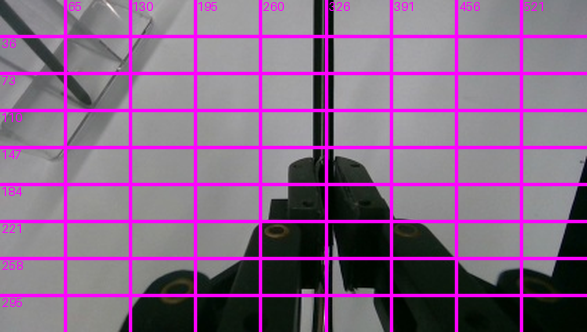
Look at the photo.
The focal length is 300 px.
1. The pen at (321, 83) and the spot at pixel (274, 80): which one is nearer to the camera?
Going with the pen at (321, 83).
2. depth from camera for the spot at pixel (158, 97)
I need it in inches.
Its depth is about 8.3 in.
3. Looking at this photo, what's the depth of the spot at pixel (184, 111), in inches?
It's roughly 8.1 in from the lens.
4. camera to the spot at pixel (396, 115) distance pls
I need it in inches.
The camera is 7.5 in from the spot at pixel (396, 115).
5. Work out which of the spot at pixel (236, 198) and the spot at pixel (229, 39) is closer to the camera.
The spot at pixel (236, 198) sits closer.
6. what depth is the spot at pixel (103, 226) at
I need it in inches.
Approximately 7.5 in.
